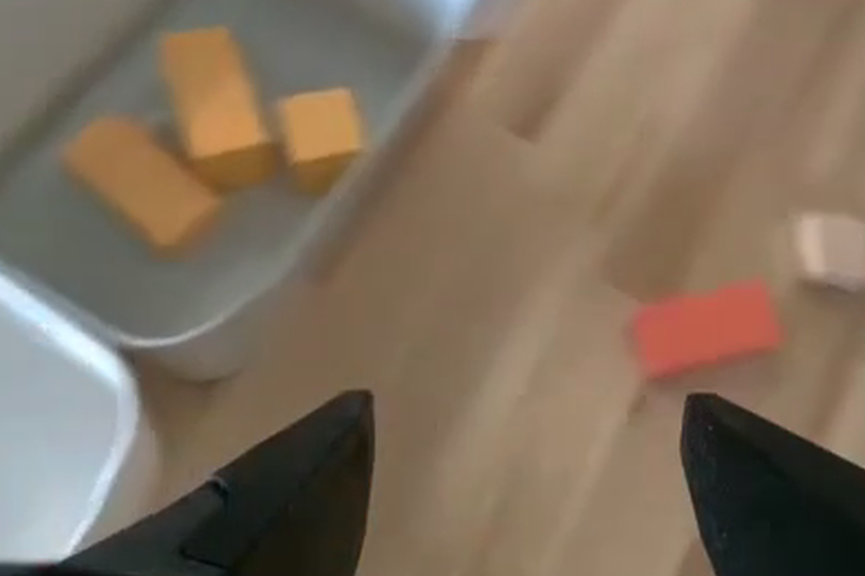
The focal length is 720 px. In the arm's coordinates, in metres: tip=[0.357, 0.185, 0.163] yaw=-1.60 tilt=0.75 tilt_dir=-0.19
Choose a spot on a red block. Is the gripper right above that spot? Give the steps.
Red block: pixel (702, 329)
Going straight down, the gripper lands at: (436, 529)
Gap right in the picture ≈ 0.109 m
Gap up in the picture ≈ 0.080 m
Picture right, in the arm's axes = (cos(yaw), sin(yaw)) = (cos(-1.60), sin(-1.60)) = (-0.029, -1.000)
Picture up, in the arm's axes = (-sin(yaw), cos(yaw)) = (1.000, -0.029)
Move = gap right × picture right + gap up × picture up = 0.109 × (-0.029, -1.000) + 0.080 × (1.000, -0.029) = (0.077, -0.111) m
Target = tip + move = (0.357, 0.185) + (0.077, -0.111) = (0.434, 0.074) m
Length of the move = √(0.077² + (-0.111)²) = 0.135 m
Lined up (within 0.02 m)? 0.135 ≥ 0.02, so no
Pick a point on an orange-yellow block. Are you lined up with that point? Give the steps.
Orange-yellow block: pixel (228, 140)
Going straight down, the gripper lands at: (436, 529)
Gap right in the picture ≈ -0.088 m
Gap up in the picture ≈ 0.140 m
Picture right, in the arm's axes = (cos(yaw), sin(yaw)) = (cos(-1.60), sin(-1.60)) = (-0.029, -1.000)
Picture up, in the arm's axes = (-sin(yaw), cos(yaw)) = (1.000, -0.029)
Move = gap right × picture right + gap up × picture up = -0.088 × (-0.029, -1.000) + 0.140 × (1.000, -0.029) = (0.143, 0.084) m
Target = tip + move = (0.357, 0.185) + (0.143, 0.084) = (0.500, 0.269) m
Length of the move = √(0.143² + 0.084²) = 0.166 m
Lined up (within 0.02 m)? 0.166 ≥ 0.02, so no
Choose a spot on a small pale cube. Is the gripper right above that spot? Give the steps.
Small pale cube: pixel (830, 235)
Going straight down, the gripper lands at: (436, 529)
Gap right in the picture ≈ 0.178 m
Gap up in the picture ≈ 0.131 m
Picture right, in the arm's axes = (cos(yaw), sin(yaw)) = (cos(-1.60), sin(-1.60)) = (-0.029, -1.000)
Picture up, in the arm's axes = (-sin(yaw), cos(yaw)) = (1.000, -0.029)
Move = gap right × picture right + gap up × picture up = 0.178 × (-0.029, -1.000) + 0.131 × (1.000, -0.029) = (0.126, -0.182) m
Target = tip + move = (0.357, 0.185) + (0.126, -0.182) = (0.483, 0.003) m
Length of the move = √(0.126² + (-0.182)²) = 0.221 m
Lined up (within 0.02 m)? 0.221 ≥ 0.02, so no
